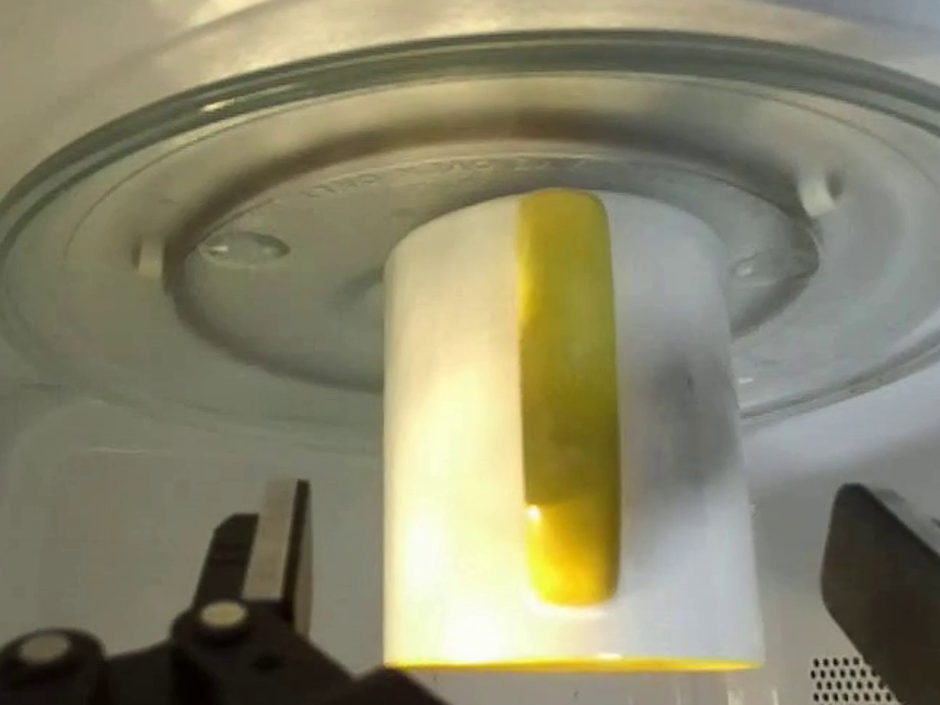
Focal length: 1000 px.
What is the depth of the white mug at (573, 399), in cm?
20.8
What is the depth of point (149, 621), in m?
0.38
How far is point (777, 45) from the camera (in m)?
0.17
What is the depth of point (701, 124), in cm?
19.4
